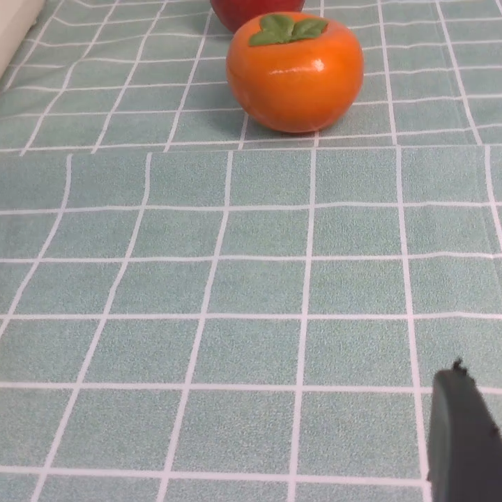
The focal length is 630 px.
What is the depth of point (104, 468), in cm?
24.3
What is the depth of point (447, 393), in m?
0.10
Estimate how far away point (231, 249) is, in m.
0.33
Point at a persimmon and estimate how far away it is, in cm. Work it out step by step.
Position in the image: (294, 73)
Opposite edges: (231, 41), (355, 99)
Size in the image = sqrt((355 - 231)**2 + (99 - 41)**2) = 137 px
True size ~ 8.3 cm
Depth = focal length * true size / size in the image = 630 * 8.3 / 137 = 38.2 cm
